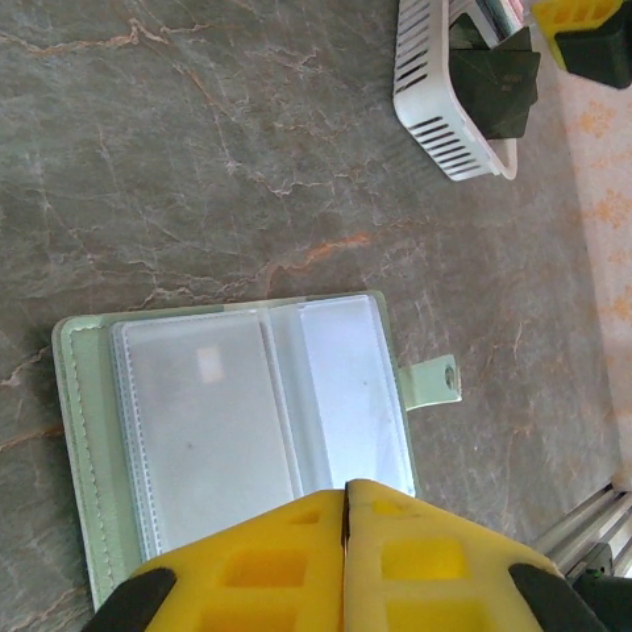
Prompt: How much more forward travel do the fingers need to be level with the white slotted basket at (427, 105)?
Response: about 25.0 cm

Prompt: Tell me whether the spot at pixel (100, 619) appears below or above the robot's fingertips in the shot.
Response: below

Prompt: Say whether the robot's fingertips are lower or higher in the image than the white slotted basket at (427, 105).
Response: lower

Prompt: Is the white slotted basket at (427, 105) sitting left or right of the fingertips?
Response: right

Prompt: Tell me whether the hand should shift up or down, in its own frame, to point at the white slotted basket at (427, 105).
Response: up

